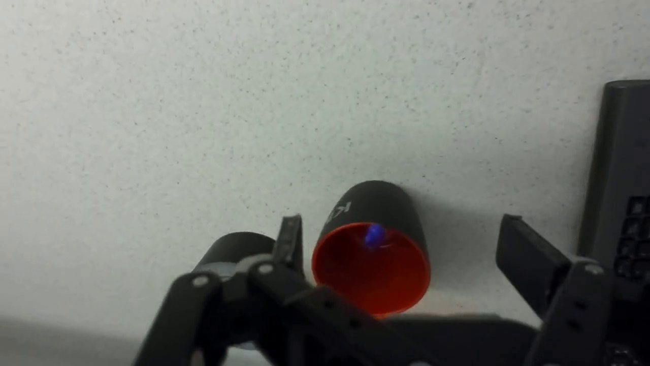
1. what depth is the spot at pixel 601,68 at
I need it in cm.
Depth: 26 centimetres.
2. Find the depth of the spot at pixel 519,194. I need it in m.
Its depth is about 0.32 metres.
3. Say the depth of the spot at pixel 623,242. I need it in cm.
Depth: 29 centimetres.
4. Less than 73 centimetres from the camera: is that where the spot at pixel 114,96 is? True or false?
True.
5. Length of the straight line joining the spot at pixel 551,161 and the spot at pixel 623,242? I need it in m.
About 0.08 metres apart.
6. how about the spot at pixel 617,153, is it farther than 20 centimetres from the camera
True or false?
True.
